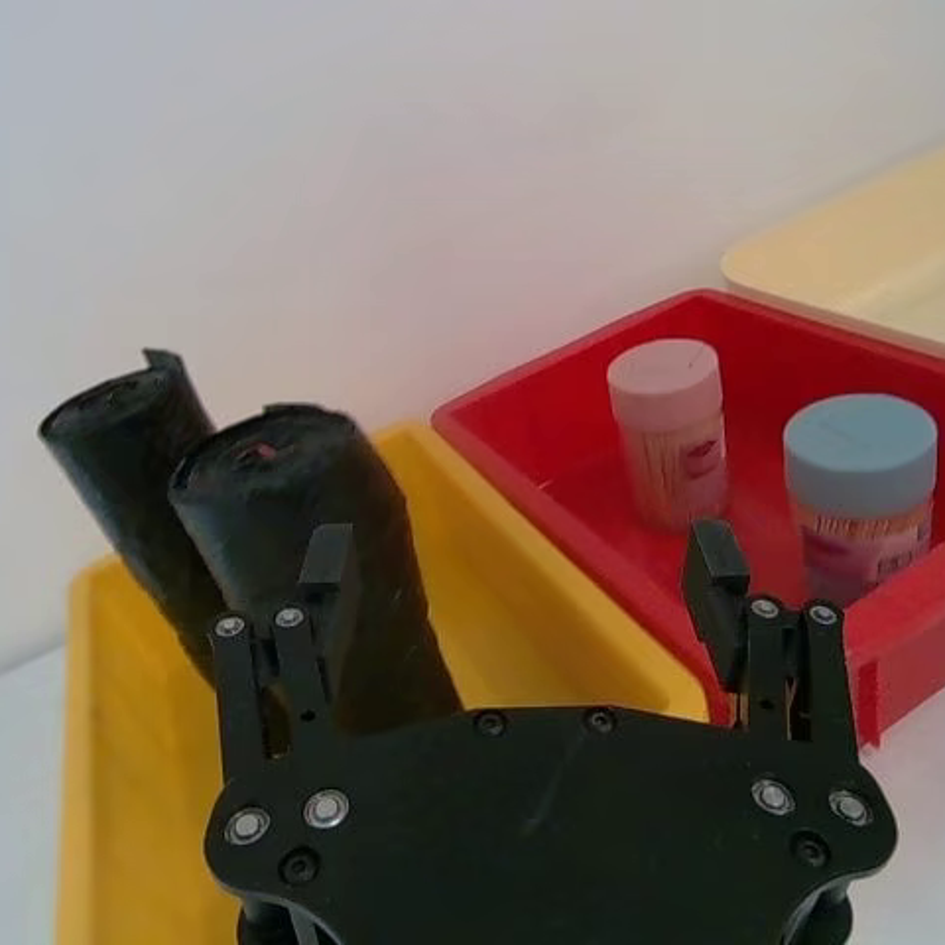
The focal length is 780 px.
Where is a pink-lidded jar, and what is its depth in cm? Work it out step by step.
Location: (664, 382)
Endpoints: (658, 341), (686, 524)
Size in the image = √((686 - 658)² + (524 - 341)²) = 185 px
Physical size ≈ 9.1 cm
Distance from the camera = focal length × physical size / size in the image = 780 × 9.1 / 185 = 38.4 cm
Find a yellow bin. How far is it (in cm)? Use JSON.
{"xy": [528, 630], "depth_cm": 34.2}
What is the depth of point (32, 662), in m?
0.415
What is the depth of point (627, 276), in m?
0.521
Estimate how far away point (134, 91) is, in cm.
34.5
